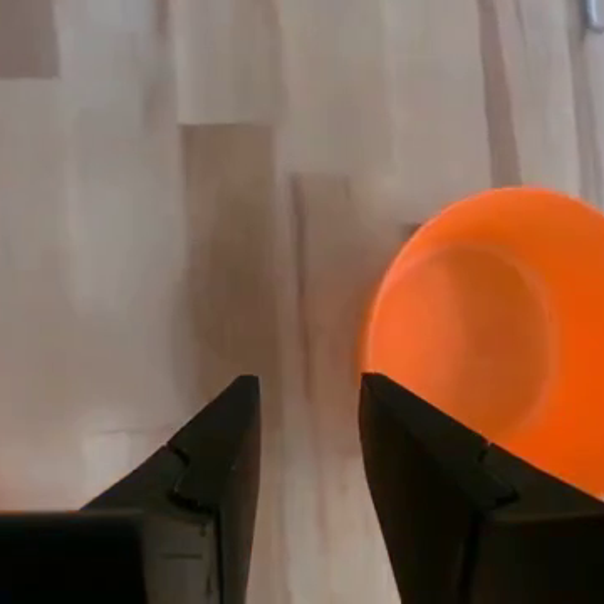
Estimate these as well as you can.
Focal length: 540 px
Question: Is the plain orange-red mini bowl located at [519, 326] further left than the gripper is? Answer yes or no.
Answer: no

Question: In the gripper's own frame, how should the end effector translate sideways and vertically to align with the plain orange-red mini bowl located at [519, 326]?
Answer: Shift 10.2 cm to the right and 3.7 cm down.

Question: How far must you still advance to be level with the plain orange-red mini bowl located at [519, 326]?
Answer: Close to 12.4 cm.

